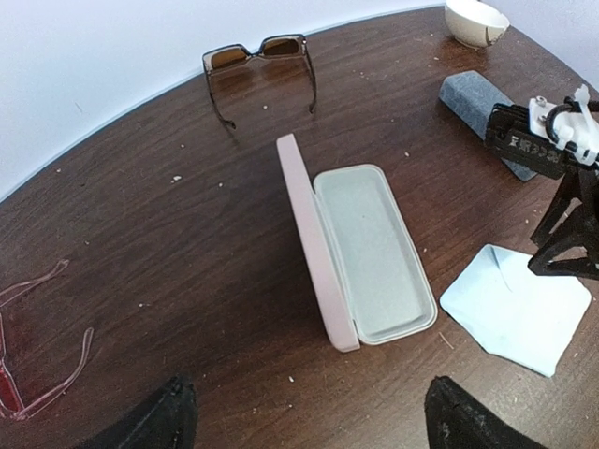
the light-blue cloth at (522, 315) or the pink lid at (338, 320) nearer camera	the pink lid
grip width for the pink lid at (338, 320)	1.4 cm
